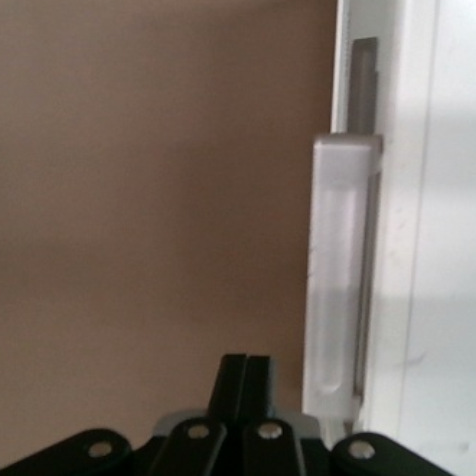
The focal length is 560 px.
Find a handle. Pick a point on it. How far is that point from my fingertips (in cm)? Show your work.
Where the fingertips would meet: pixel (255, 378), depth ~ 15.5 cm
Handle: pixel (338, 274), depth ~ 23.9 cm
Ahead = object depth - fingertip depth = 23.9 - 15.5 = 8.4 cm
Right of the fingertips ~ 3.0 cm
Down from the fingertips ~ -1.6 cm
Straight-line distance = sqrt(ahead**2 + right**2 + down**2) = sqrt(8.4**2 + 3.0**2 + (-1.6)**2) = 9.1 cm
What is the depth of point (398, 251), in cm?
22.2
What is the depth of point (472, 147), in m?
0.212
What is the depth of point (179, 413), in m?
0.465
